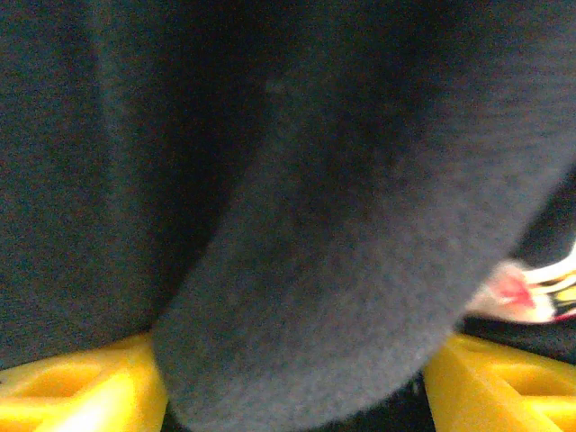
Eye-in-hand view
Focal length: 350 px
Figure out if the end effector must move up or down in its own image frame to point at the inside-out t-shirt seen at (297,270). up
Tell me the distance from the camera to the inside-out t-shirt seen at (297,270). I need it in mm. about 61 millimeters
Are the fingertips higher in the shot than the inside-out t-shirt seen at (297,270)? no
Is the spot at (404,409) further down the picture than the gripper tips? yes
